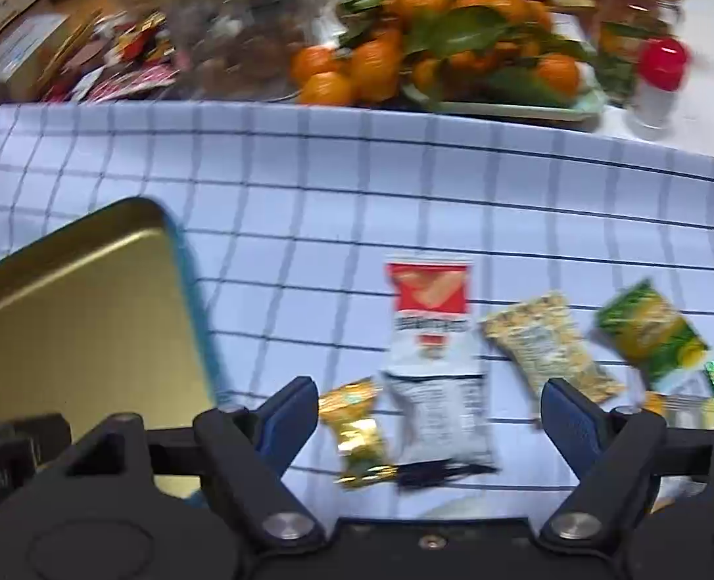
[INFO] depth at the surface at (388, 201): 32 cm
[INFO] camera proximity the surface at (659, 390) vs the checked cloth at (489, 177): the surface at (659, 390)
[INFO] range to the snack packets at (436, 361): 25 cm
